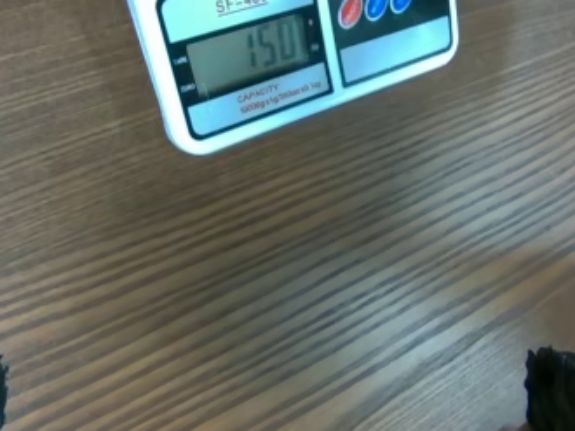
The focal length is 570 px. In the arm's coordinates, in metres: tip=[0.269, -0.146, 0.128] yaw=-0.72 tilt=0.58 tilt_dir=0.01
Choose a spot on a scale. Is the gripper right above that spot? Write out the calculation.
Scale: at (291, 0)
Spot straight below the gripper: (119, 232)
Error right in the image ~ 0.063 m
Error up in the image ~ 0.092 m
Image right, in the arm's axes = (cos(yaw), sin(yaw)) = (cos(-0.72), sin(-0.72)) = (0.752, -0.659)
Image up, in the arm's axes = (-sin(yaw), cos(yaw)) = (0.659, 0.752)
Move = error right * image right + error up * image up = 0.063 * (0.752, -0.659) + 0.092 * (0.659, 0.752) = (0.108, 0.028) m
Target = tip + move = (0.269, -0.146) + (0.108, 0.028) = (0.377, -0.118) m
Length of the move = sqrt(0.108**2 + 0.028**2) = 0.112 m
Lined up (within 0.02 m)? 0.112 >= 0.02, so no
